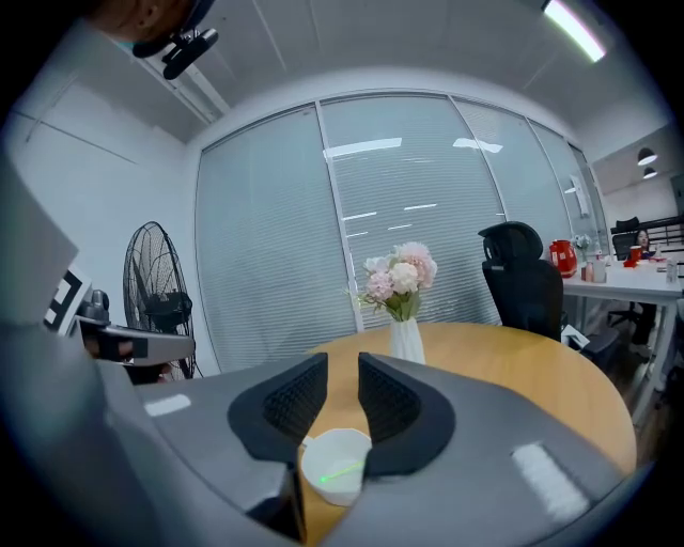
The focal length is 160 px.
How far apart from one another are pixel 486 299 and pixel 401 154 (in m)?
1.056

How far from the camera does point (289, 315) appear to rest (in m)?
0.913

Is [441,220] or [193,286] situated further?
[193,286]

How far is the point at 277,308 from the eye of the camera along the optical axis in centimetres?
91.9

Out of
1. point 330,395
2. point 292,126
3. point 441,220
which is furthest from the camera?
point 292,126

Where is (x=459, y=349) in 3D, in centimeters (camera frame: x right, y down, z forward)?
(40.3, 26.6, 45.8)

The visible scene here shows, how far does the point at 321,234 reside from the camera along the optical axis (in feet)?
2.944

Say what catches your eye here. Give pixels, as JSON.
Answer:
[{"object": "thin green stick", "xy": [340, 472]}]

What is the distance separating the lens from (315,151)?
904 mm

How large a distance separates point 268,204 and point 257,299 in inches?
23.65

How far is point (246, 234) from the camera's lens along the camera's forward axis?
0.941 meters

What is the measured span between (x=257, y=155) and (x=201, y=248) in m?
0.794

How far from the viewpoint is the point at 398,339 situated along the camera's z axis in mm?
284

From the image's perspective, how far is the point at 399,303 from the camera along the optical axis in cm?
27.1

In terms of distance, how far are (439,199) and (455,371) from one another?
0.899m

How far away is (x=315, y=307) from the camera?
2.948 ft

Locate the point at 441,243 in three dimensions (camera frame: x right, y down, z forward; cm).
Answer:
(57.0, -17.1, 83.4)

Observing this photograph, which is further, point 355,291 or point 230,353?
point 230,353
